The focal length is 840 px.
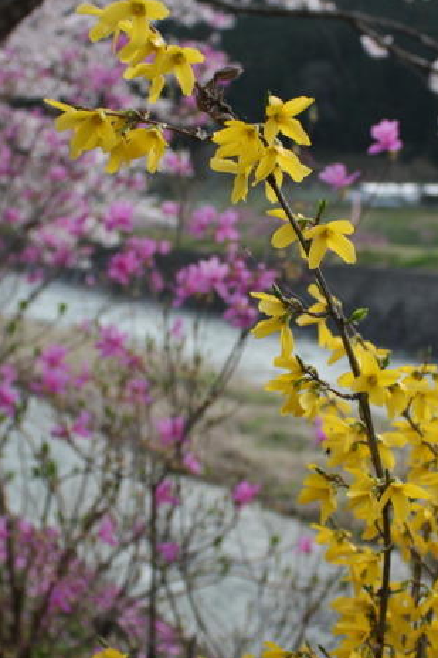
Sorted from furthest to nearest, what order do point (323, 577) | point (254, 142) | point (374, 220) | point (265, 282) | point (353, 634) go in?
point (374, 220) > point (323, 577) > point (265, 282) > point (353, 634) > point (254, 142)

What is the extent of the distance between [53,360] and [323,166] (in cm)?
123

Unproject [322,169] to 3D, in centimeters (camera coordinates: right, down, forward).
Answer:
(27, -42, 220)

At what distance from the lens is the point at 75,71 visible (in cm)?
561

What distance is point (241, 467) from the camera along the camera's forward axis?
20.9ft

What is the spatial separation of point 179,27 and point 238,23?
1465 centimetres

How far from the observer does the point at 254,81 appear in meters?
26.5

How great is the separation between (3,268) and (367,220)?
16670 mm

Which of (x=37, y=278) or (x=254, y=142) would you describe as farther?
(x=37, y=278)

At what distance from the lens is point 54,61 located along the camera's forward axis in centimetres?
636

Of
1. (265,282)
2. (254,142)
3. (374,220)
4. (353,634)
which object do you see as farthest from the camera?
(374,220)

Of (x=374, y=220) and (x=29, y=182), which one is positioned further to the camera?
(x=374, y=220)

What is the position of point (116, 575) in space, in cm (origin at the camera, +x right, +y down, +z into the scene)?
(-49, 119, 413)

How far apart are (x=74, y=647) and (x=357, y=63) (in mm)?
23702

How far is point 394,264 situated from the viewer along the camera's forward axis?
1616 cm

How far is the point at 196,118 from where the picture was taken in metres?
4.36

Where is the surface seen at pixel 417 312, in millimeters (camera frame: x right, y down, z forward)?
(3460, -285, 14633)

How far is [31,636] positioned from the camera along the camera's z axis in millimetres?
2742

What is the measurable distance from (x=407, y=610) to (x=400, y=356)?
41.9 feet

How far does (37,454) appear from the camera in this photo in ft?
8.58

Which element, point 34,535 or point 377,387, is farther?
point 34,535

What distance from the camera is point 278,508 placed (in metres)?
5.66

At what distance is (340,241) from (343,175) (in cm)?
141
